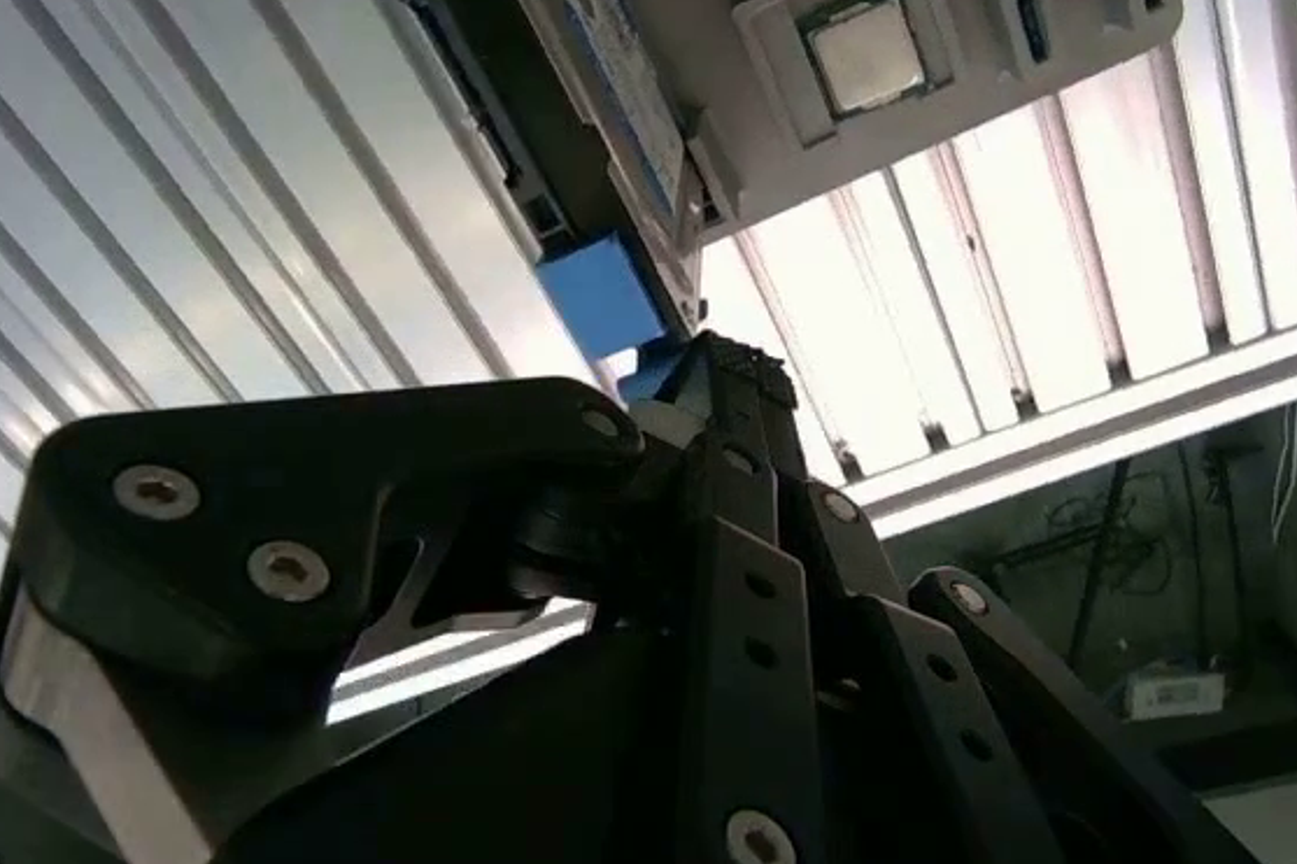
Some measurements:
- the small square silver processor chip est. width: 3 centimeters
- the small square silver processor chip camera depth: 31 centimeters
